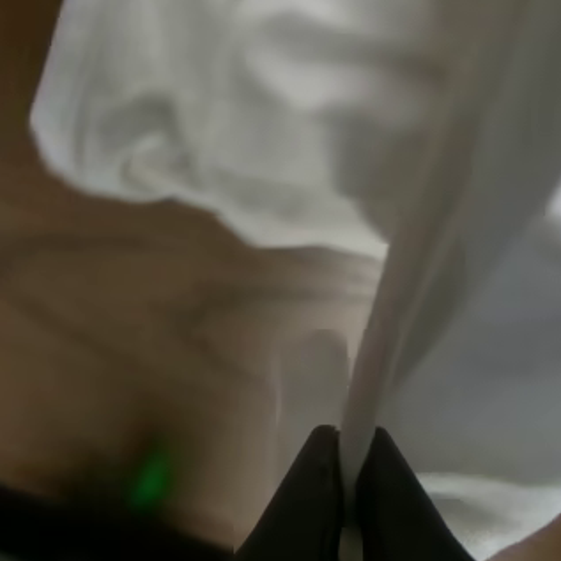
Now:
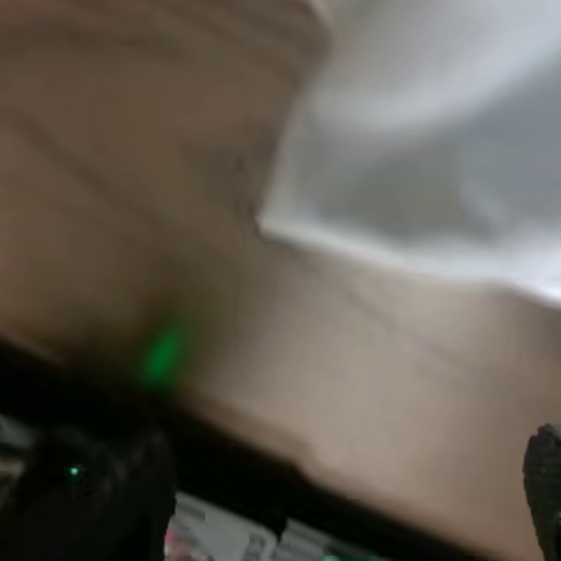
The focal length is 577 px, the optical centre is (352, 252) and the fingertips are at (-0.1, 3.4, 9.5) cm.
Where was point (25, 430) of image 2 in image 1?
out of view
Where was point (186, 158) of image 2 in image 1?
[157, 314]
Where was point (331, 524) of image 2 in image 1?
out of view
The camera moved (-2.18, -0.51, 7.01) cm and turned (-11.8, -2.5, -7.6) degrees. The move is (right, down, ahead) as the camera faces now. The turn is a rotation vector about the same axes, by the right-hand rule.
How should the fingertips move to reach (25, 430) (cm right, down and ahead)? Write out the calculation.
In image 1: out of view, so can't triangulate
Depth ≈ 28.5 cm
Right of the camera ≈ -16.3 cm
Down from the camera ≈ 8.9 cm
Offset = (right, down, depth) - fingertips = (-16.3, 8.9, 28.5) - (-0.1, 3.4, 9.5) = (-16.2, 5.5, 19.0) cm
Between the fingers? no
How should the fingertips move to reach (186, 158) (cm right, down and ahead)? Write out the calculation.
In image 1: (157, 314)
Lens distortion: small, but the point shifts too little to triangulate reliably
Depth ≈ 17.8 cm
Right of the camera = (x - centre x) * depth / focal length = (186 - 352) * 17.8 / 577 = -5.1 cm
Down from the camera = (y - centre y) * depth / focal length = (158 - 252) * 17.8 / 577 = -2.9 cm
Offset = (right, down, depth) - fingertips = (-5.1, -2.9, 17.8) - (-0.1, 3.4, 9.5) = (-5.0, -6.3, 8.3) cm
Between the fingers? no
